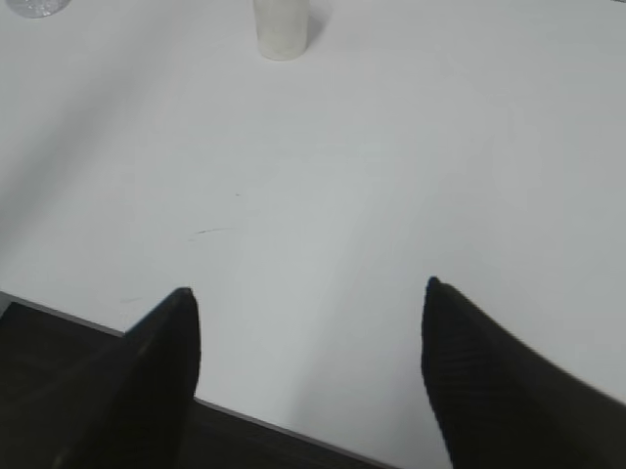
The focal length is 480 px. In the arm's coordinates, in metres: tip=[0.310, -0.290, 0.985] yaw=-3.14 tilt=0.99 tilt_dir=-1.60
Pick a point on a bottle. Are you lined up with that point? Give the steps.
Bottle: pixel (281, 19)
Spot straight below the gripper: (292, 440)
Error right in the image ≈ -0.013 m
Error up in the image ≈ 0.380 m
Image right, in the arm's axes = (cos(yaw), sin(yaw)) = (cos(-3.14), sin(-3.14)) = (-1.000, -0.002)
Image up, in the arm's axes = (-sin(yaw), cos(yaw)) = (0.002, -1.000)
Move = error right × image right + error up × image up = -0.013 × (-1.000, -0.002) + 0.380 × (0.002, -1.000) = (0.014, -0.380) m
New position = tip + move = (0.310, -0.290) + (0.014, -0.380) = (0.324, -0.670) m
Length of the move = √(0.014² + (-0.380)²) = 0.380 m
Lined up (within 0.02 m)? 0.380 ≥ 0.02, so no
